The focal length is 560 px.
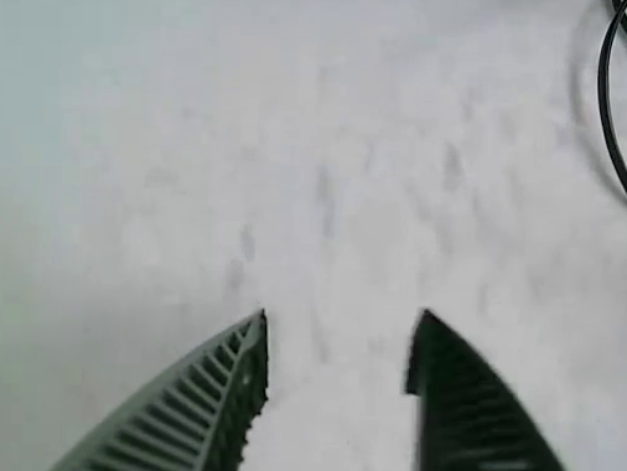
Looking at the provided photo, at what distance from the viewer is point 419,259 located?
0.212 meters

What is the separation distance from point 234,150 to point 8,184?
0.300 ft

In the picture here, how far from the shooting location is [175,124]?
9.00 inches

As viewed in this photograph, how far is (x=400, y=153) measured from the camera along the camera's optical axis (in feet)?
0.741

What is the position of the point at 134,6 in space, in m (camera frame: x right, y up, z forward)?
(-0.081, 0.103, 0.249)

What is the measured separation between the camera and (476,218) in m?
0.217

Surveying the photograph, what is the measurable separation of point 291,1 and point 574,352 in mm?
183

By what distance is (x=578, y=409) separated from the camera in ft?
0.645

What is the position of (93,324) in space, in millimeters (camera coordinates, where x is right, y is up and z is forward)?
(-79, -32, 201)

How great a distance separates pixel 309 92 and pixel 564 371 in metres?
0.142

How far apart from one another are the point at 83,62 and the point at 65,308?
0.355 ft

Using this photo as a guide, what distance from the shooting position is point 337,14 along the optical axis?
9.78 inches

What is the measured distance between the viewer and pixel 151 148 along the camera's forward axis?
0.225 metres

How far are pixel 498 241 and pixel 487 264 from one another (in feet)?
0.034

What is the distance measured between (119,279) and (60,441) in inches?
2.26

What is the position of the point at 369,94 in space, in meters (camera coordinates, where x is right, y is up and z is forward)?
(0.024, 0.059, 0.235)

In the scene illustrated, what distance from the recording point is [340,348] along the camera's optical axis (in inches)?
7.90

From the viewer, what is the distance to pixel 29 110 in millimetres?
231
